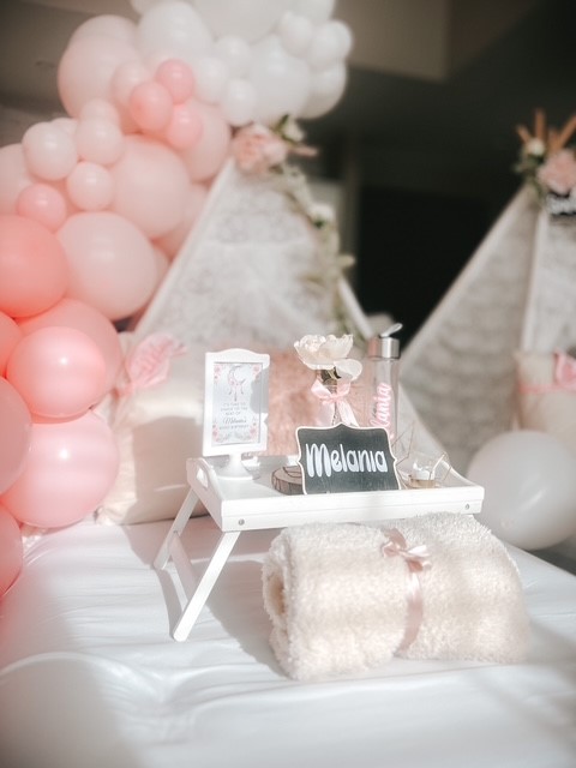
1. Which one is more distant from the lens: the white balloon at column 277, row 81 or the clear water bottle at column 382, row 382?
The white balloon is farther.
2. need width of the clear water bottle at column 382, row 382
Approximately 0.2 ft.
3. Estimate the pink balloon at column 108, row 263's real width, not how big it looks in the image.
My estimate is 0.9 ft.
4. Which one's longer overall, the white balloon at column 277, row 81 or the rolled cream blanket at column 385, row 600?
The rolled cream blanket, by longest dimension.
